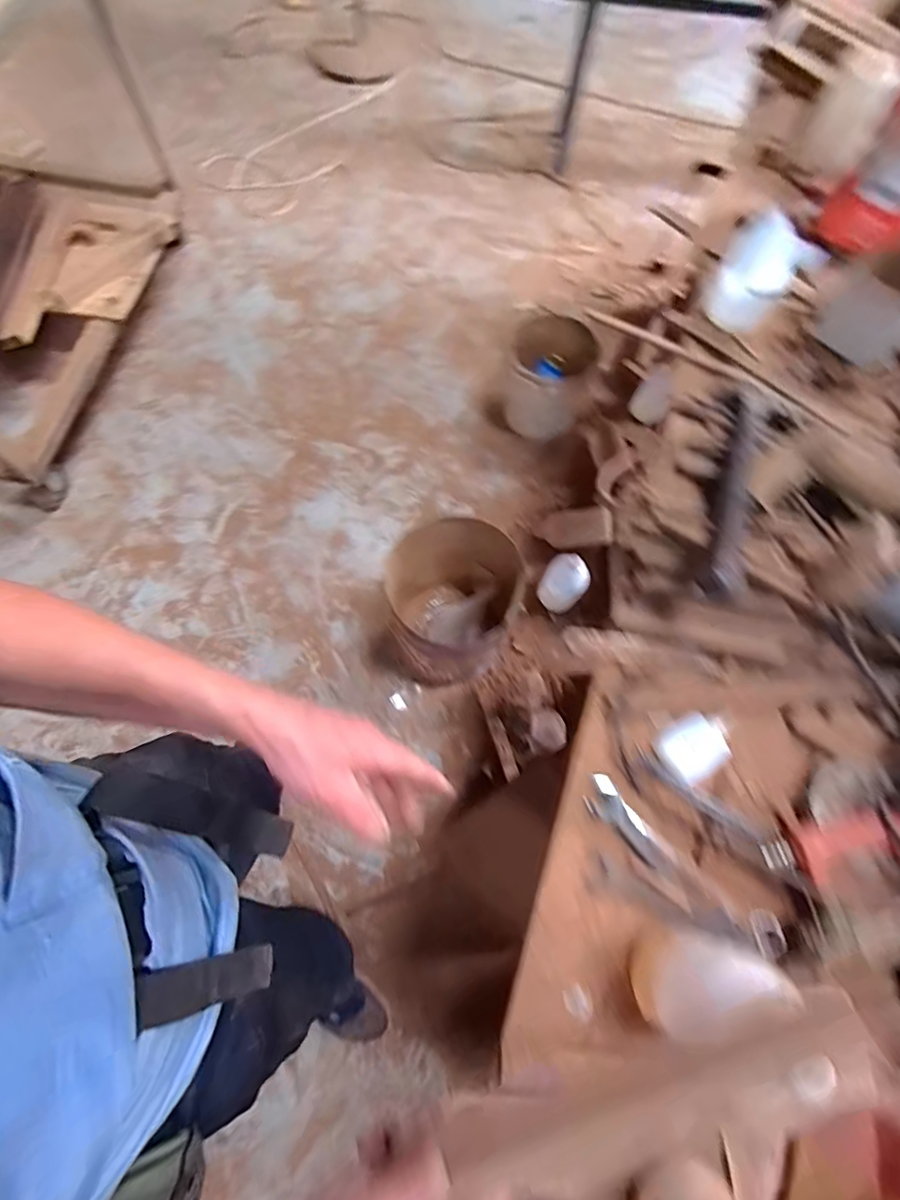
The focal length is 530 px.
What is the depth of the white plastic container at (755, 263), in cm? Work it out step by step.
Edges: (707, 319), (797, 230)
Actual size ~ 20.4 cm
Size in the image = sqrt((797 - 707)**2 + (319 - 230)**2) = 127 px
Distance = focal length * actual size / size in the image = 530 * 20.4 / 127 = 85.1 cm
